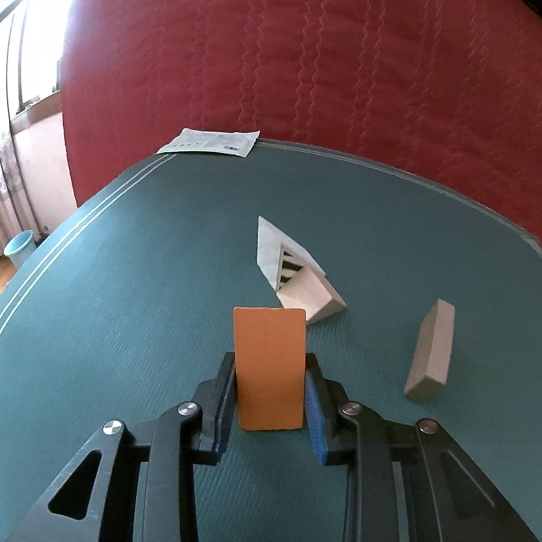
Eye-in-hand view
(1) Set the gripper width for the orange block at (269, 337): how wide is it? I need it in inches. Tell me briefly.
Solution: Probably around 1.2 inches.
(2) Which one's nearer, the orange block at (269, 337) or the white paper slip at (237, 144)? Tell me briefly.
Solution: The orange block.
